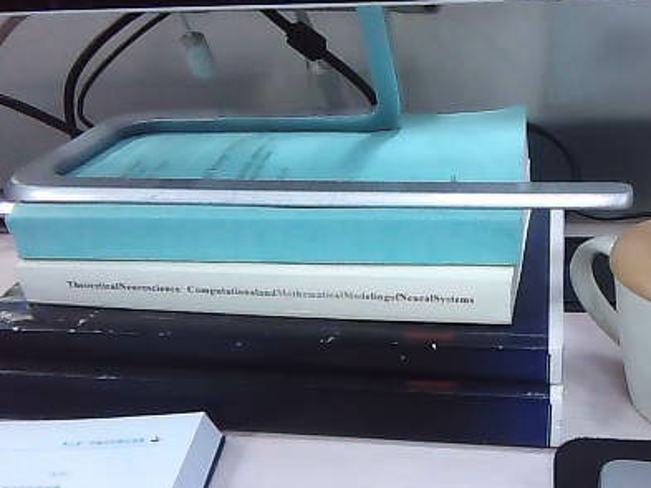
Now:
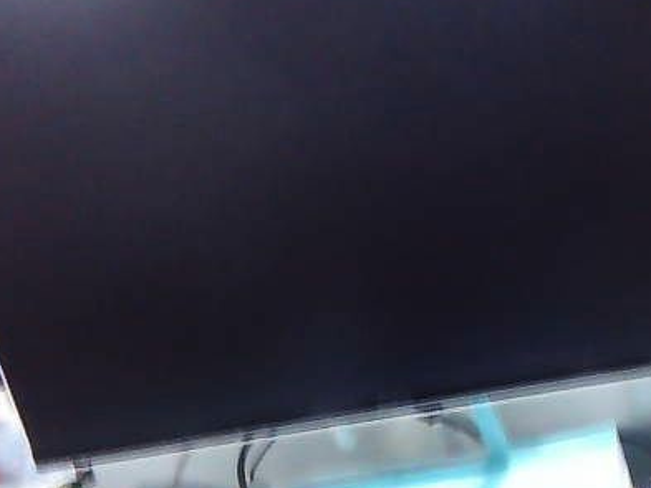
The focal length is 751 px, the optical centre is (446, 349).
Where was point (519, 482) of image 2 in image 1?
[409, 140]
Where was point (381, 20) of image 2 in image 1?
out of view
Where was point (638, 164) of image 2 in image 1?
out of view
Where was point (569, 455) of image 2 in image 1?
[470, 125]
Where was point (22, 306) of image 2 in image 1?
out of view
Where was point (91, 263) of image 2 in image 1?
out of view
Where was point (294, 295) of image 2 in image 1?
out of view
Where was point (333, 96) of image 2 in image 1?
out of view
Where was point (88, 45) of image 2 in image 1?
out of view
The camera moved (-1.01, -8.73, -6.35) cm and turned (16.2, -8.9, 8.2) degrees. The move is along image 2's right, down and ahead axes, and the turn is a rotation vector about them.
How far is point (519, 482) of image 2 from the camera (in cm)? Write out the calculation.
Same point in image 1: (409, 140)
Lens distortion: small
Without the rotation = (409, 140) rotated by (-16.2, 8.9, -8.2) degrees = (512, 356)
Parallax in y = 356 - 482 = -126 px
Pixels from centre = 356 - 349 = 7 px
Depth = (focal length · move down - pixels from centre · move ahead) / parallax = (751 · (-8.73) - 7 · (-6.35)) / (-126) = (-6556.23 - (-44.45)) / (-126) = -6511.78 / (-126) = 51.7 cm
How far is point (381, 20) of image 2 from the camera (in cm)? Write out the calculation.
Same point in image 1: out of view, so can't triangulate
Estimated depth ≈ 40.8 cm
